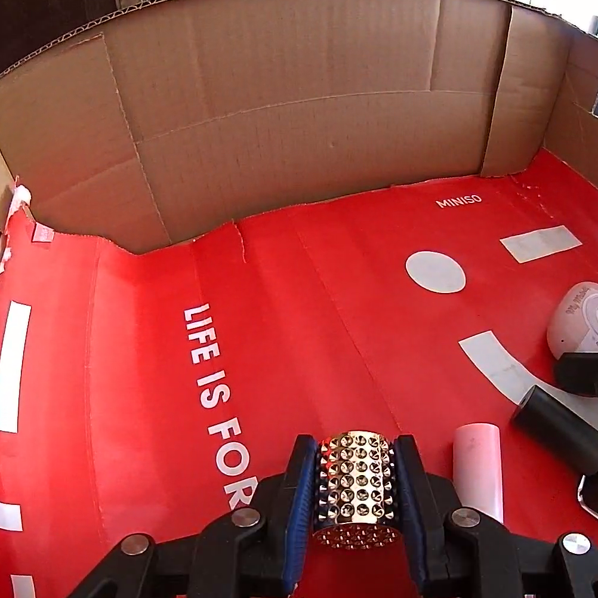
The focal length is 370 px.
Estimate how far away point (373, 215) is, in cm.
20.2
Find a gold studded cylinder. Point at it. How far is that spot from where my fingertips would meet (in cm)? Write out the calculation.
Where the fingertips would meet: pixel (351, 449), depth: about 13.1 cm
Gold studded cylinder: pixel (354, 509), depth: about 9.0 cm
Ahead = object depth - fingertip depth = 9.0 - 13.1 = -4.1 cm
Right of the fingertips: about 0.1 cm
Down from the fingertips: about 0.6 cm
Total distance = sqrt(ahead^2 + right^2 + down^2) = sqrt((-4.1)^2 + 0.1^2 + 0.6^2) = 4.1 cm
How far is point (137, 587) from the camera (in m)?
0.051
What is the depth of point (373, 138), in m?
0.187
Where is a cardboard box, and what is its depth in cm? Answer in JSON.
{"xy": [178, 116], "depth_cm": 13.3}
